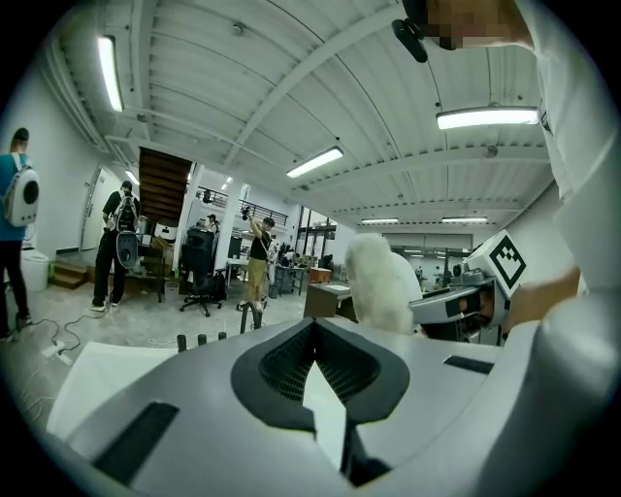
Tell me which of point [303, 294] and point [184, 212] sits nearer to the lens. Point [184, 212].
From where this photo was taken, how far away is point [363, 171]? Approx. 2.41m.
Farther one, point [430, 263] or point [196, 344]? Point [430, 263].
